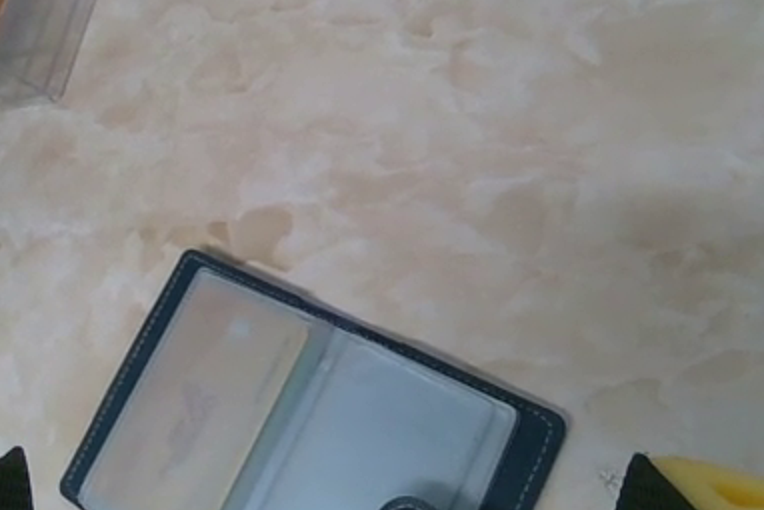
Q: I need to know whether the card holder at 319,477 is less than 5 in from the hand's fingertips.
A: No.
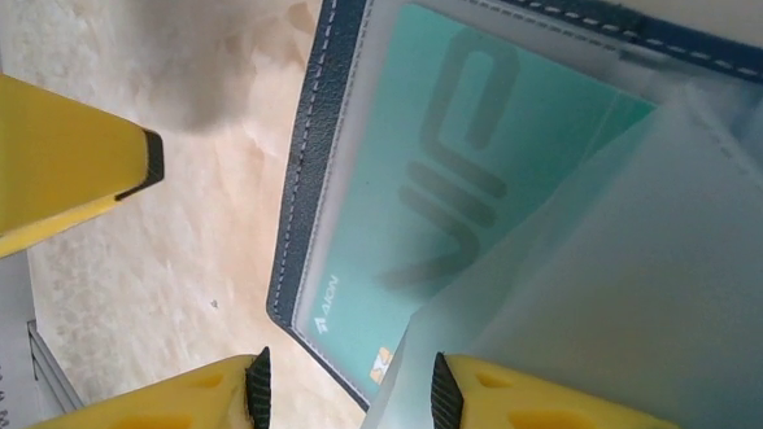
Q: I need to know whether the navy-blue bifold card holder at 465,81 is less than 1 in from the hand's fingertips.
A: No.
